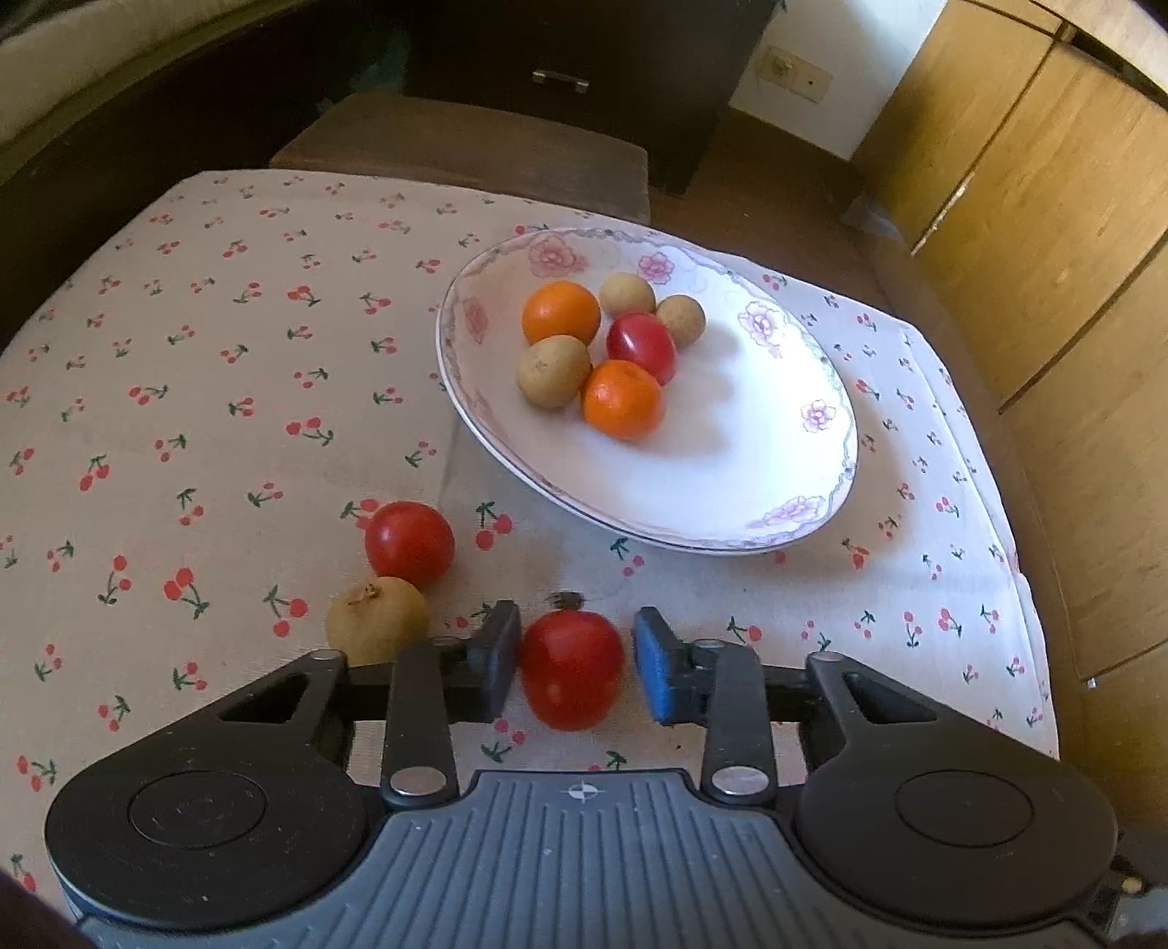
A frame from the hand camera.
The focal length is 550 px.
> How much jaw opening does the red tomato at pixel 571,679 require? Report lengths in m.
0.031
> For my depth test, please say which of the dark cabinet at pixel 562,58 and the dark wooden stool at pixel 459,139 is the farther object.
dark cabinet
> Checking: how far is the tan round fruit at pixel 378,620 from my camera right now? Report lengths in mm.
136
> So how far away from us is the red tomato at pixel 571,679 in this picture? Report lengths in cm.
13.5
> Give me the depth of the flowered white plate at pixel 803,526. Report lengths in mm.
184
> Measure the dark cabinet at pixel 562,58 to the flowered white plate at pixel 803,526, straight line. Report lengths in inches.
33.9
